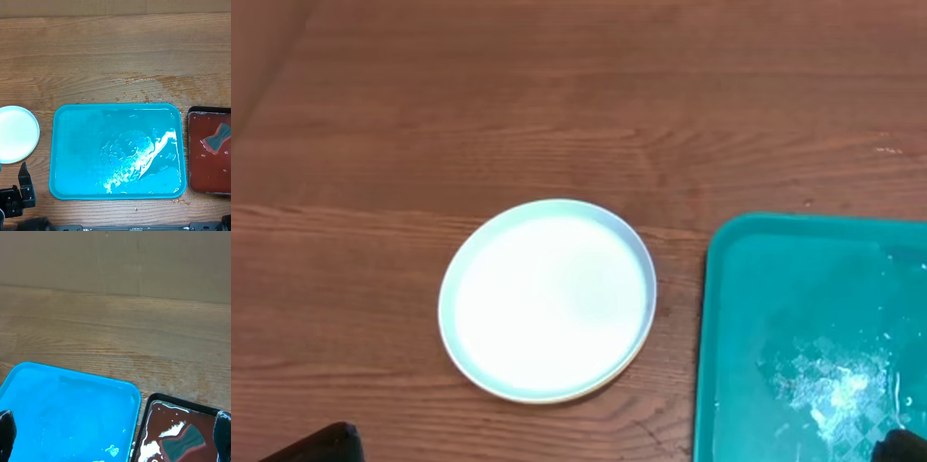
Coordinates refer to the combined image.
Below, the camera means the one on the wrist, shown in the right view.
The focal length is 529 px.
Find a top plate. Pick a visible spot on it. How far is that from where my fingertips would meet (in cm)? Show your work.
Where the fingertips would meet: pixel (614, 453), depth ≈ 9.5 cm
Top plate: pixel (549, 297), depth ≈ 46.4 cm
Ahead = object depth - fingertip depth = 46.4 - 9.5 = 36.9 cm
Right of the fingertips ≈ -6.0 cm
Down from the fingertips ≈ -0.7 cm
Total distance = √(ahead² + right² + down²) = √(36.9² + (-6.0)² + (-0.7)²) = 37.4 cm
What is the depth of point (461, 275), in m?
0.466
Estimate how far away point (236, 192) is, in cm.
57.5
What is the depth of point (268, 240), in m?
0.538
